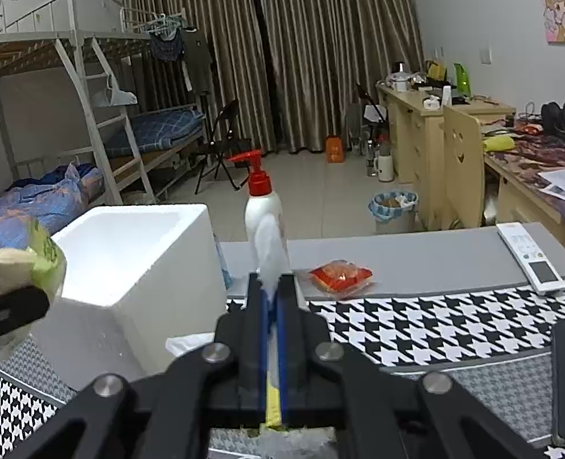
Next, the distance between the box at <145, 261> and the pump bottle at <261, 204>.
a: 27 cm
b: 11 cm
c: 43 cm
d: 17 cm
d
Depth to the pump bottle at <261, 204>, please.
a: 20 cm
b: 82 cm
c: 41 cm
c
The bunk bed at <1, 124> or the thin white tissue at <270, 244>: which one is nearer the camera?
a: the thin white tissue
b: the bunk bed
a
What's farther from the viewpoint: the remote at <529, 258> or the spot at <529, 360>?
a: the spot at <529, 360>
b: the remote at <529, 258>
b
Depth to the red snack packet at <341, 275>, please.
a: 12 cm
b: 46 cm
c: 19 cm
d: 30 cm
b
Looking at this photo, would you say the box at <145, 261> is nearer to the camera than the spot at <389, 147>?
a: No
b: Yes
b
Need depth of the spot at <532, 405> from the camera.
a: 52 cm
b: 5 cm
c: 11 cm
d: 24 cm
d
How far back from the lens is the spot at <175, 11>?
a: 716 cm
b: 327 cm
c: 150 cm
b
